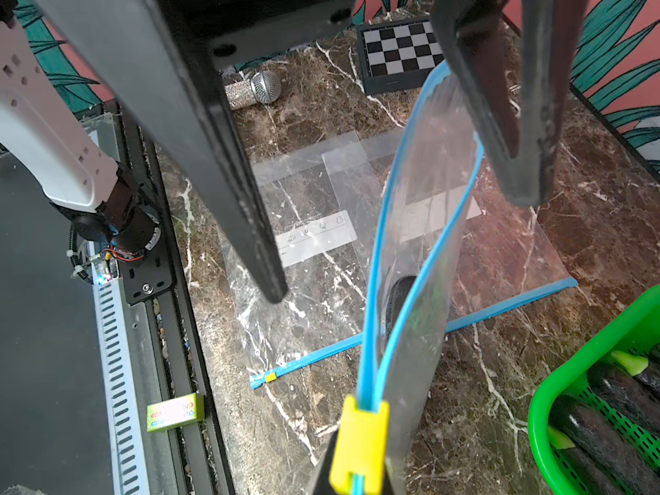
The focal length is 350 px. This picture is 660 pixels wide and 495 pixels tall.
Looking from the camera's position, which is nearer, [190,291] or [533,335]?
[533,335]

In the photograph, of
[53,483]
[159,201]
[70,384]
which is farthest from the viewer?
[159,201]

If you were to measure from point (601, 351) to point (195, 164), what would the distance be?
1.354 feet

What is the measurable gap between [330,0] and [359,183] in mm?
479

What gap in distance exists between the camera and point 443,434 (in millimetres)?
407

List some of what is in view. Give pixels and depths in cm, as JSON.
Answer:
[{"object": "yellow slider", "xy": [359, 454], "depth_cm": 7.7}]

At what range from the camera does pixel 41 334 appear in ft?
1.716

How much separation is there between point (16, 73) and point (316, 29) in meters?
0.350

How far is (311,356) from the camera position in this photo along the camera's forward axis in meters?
0.461

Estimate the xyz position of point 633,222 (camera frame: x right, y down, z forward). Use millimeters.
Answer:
(437, -34, 472)

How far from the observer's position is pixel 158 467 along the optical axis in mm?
437

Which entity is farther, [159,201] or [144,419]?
[159,201]

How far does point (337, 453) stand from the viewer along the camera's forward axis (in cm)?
7.8

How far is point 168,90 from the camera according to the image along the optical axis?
6.8 cm

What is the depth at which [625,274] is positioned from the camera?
1.469 ft

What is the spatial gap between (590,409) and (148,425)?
0.503m

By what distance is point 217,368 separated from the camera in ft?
1.552

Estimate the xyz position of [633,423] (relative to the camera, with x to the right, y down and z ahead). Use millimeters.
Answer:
(336, 182, 364)
